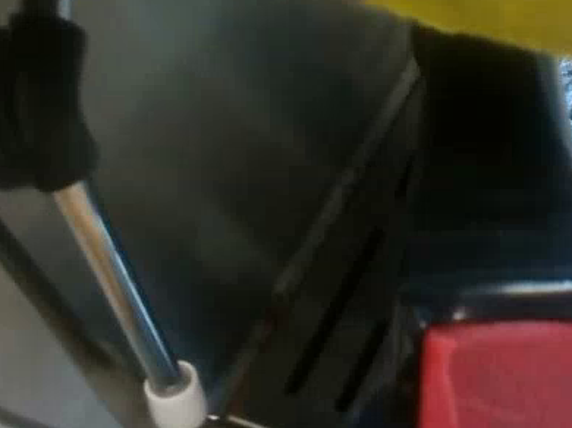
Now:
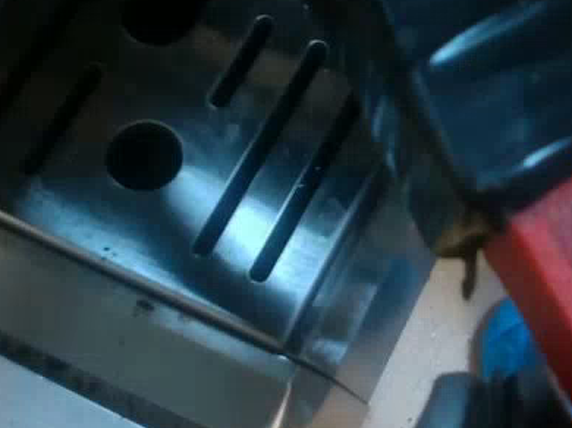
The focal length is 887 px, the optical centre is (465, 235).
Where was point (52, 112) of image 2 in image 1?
[375, 360]
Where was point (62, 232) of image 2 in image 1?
out of view
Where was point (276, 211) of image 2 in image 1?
out of view
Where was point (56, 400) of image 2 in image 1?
out of view
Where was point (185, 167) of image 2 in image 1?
hidden
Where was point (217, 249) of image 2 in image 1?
out of view
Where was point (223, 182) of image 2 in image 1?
hidden
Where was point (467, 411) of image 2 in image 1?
on the gripper
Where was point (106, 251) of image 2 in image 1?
out of view
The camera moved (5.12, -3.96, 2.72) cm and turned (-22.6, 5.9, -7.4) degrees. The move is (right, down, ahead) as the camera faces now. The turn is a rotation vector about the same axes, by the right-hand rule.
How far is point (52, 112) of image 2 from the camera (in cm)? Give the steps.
Match in image 1: (375, 360)
Lens distortion: small
With the camera's turn undone = (375, 360) rotated by (22.6, -5.9, 7.4) degrees = (284, -16)
Shift in x = 284 − 52 = 232 px
Pixels from centre = 284 − 465 = -181 px
Depth = (focal length × move right − pixels from centre × move ahead) / shift = (887 × 5.12 − (-181) × 2.72) / 232 = (4541.44 − (-492.32)) / 232 = 5033.76 / 232 = 21.7 cm
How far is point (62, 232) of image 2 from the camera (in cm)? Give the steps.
Match in image 1: out of view, so can't triangulate
Estimated depth ≈ 21.3 cm
